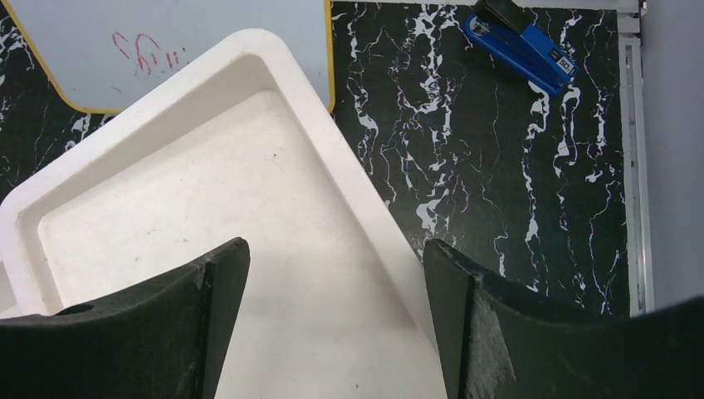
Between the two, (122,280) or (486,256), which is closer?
(122,280)

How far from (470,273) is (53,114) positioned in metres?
0.604

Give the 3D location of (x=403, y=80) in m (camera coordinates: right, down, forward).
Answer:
(0.067, -0.160, 0.469)

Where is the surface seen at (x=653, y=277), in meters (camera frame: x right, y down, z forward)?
(0.373, 0.092, 0.441)

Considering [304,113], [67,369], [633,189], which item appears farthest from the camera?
[633,189]

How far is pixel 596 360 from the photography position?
4.7 centimetres

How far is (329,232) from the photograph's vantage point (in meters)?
0.197

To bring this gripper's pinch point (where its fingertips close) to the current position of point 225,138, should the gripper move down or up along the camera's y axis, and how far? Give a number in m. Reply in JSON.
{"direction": "up", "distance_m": 0.056}

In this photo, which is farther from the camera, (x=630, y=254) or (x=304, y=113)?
(x=630, y=254)

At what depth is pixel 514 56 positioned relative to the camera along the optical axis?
0.456 metres

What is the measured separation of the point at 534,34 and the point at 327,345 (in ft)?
1.389

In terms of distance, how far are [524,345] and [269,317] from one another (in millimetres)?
156

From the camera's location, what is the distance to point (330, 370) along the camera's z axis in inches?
7.36

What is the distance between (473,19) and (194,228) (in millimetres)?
442

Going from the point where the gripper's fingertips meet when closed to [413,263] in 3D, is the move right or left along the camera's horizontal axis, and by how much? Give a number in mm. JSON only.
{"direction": "right", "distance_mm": 34}

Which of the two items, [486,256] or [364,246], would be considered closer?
[364,246]

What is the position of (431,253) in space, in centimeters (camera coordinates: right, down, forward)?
(2.9, 1.9, 13.5)

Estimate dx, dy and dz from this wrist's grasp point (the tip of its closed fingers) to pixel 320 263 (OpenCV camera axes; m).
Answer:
(-0.009, 0.015, 0.045)

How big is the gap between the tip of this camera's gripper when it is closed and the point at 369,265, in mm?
48

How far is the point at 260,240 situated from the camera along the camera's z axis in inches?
7.85

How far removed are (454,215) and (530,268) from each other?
0.106 m

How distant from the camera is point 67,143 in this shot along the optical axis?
47.9 cm

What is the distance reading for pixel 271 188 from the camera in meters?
0.204

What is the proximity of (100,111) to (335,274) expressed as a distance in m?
0.443

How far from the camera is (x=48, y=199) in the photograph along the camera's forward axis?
0.659 feet

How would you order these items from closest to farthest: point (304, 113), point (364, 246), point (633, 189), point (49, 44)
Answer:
point (304, 113), point (364, 246), point (49, 44), point (633, 189)

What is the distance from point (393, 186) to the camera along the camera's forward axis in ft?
1.466
